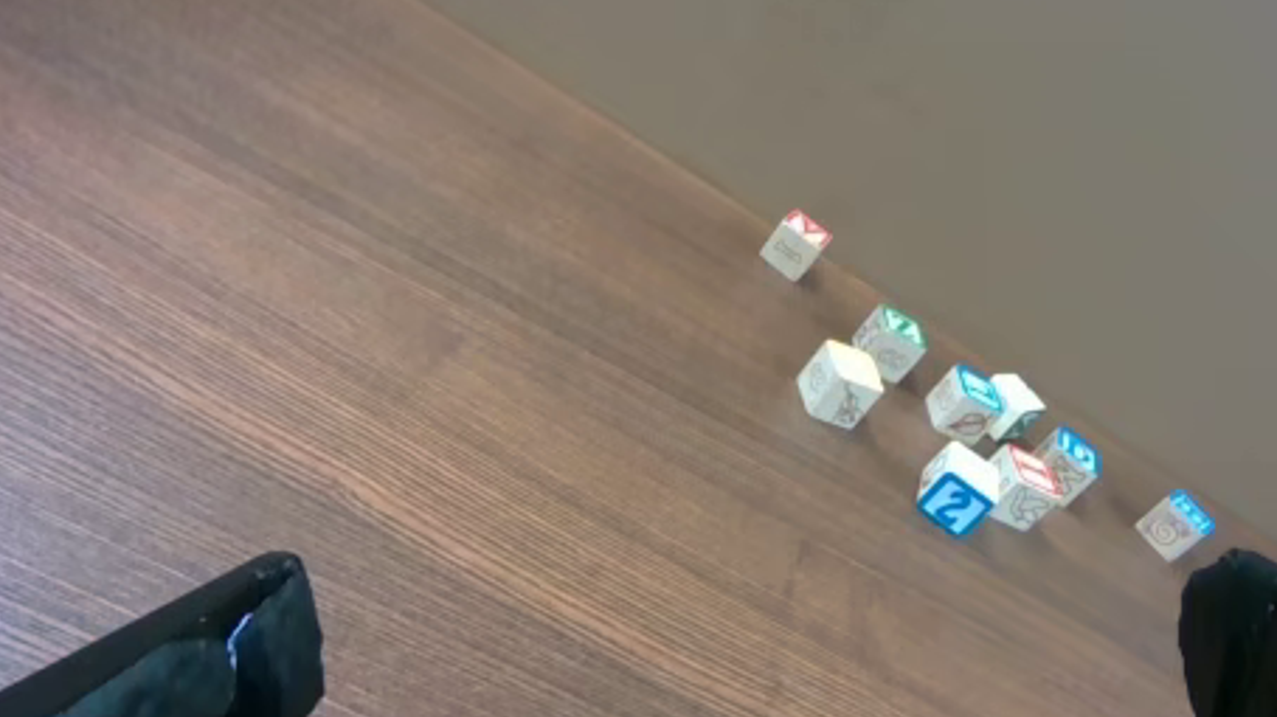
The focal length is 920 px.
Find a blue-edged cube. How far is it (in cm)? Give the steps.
Pixel: (954, 499)
Edges: (928, 465), (987, 513)
Span in pixels = √((987 − 928)² + (513 − 465)²) = 76 px
Real span ≈ 3.7 cm
Distance = focal length × real span / span in pixels = 920 × 3.7 / 76 = 44.8 cm
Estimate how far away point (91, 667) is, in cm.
6.8
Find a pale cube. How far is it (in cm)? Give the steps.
Pixel: (836, 383)
Edges: (812, 415), (866, 354)
Span in pixels = √((866 − 812)² + (415 − 354)²) = 81 px
Real span ≈ 4.3 cm
Distance = focal length × real span / span in pixels = 920 × 4.3 / 81 = 48.8 cm
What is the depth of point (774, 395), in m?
0.47
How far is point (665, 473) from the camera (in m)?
0.38
